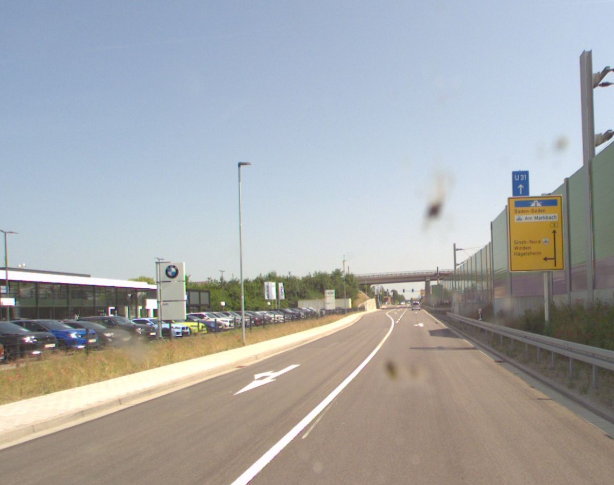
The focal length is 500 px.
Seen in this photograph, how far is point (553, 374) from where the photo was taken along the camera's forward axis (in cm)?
980

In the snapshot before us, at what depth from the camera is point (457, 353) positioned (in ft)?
51.2

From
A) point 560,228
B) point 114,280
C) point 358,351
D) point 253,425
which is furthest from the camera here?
point 114,280

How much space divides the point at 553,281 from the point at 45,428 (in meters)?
19.7

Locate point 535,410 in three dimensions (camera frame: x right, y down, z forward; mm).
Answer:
(3473, 2491, 6845)

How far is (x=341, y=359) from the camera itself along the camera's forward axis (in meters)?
15.4

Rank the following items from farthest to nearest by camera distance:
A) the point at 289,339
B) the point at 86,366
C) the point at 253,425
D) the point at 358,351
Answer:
the point at 289,339 > the point at 358,351 > the point at 86,366 > the point at 253,425

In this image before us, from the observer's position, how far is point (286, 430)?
21.0ft

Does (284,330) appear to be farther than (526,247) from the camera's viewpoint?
Yes

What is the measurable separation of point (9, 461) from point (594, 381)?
9.35 meters

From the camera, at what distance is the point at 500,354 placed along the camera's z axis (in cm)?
1413

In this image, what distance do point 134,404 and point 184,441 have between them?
3.93 metres

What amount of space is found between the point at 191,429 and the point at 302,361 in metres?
8.59

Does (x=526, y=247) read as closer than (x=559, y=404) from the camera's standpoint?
No

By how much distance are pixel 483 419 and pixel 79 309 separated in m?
69.4

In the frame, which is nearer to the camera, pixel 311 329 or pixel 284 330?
pixel 284 330

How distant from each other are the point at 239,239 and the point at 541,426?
17.2 m

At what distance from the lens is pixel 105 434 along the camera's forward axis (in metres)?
7.27

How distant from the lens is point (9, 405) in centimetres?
964

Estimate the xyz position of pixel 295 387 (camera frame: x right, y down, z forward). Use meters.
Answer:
(-0.18, 2.93, 10.18)

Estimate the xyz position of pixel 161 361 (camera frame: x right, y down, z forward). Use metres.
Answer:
(-4.12, 3.53, 15.57)

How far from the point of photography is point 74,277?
2691 inches

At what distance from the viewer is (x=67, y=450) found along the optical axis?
661 cm
